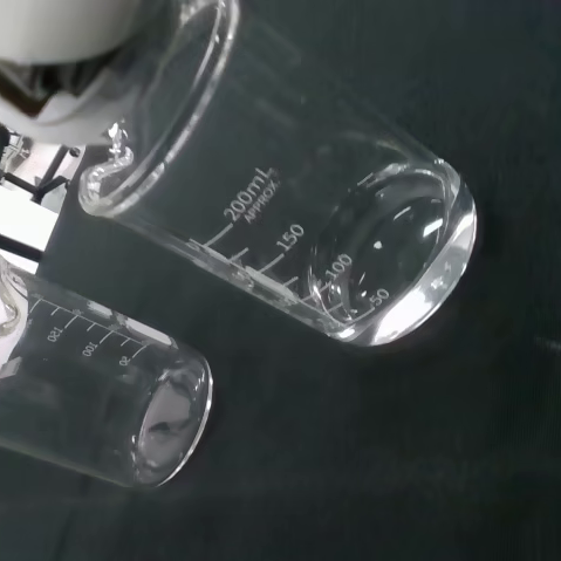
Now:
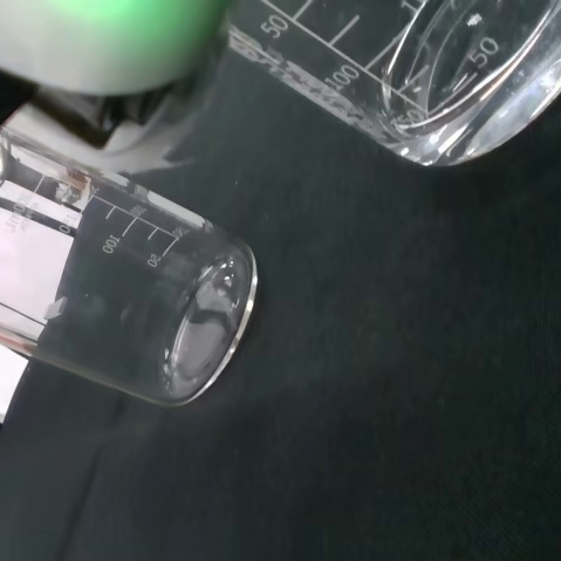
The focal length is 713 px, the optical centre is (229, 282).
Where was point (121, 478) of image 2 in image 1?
[92, 545]
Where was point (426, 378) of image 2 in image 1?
[340, 512]
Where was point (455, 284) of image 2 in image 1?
[361, 440]
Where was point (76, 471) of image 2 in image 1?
[47, 530]
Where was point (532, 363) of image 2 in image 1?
[408, 517]
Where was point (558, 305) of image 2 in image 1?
[425, 477]
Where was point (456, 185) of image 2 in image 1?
[365, 358]
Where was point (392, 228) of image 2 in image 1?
[319, 379]
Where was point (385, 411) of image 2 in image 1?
[311, 531]
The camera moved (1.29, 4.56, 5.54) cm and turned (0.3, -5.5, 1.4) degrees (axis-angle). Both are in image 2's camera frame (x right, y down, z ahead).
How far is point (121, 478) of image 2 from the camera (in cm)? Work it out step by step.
Same point in image 1: (92, 545)
Lens distortion: small
With the camera's turn undone = (92, 545) rotated by (-0.3, 5.5, -1.4) degrees = (168, 548)
Disparity in y = 548 - 478 = 70 px
Pixels from centre = 548 - 282 = 266 px
Depth = (focal length · move down - pixels from centre · move ahead) / disparity = (713 · 4.56 - 266 · 5.54) / 70 = (3251.28 - 1473.64) / 70 = 1777.64 / 70 = 25.4 cm
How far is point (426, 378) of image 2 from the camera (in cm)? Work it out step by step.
Same point in image 1: (340, 512)
Lens distortion: small
With the camera's turn undone = (340, 512) rotated by (-0.3, 5.5, -1.4) degrees = (417, 517)
Disparity in y = 517 - 378 = 139 px
Pixels from centre = 517 - 282 = 235 px
Depth = (focal length · move down - pixels from centre · move ahead) / disparity = (713 · 4.56 - 235 · 5.54) / 139 = (3251.28 - 1301.9) / 139 = 1949.38 / 139 = 14.0 cm
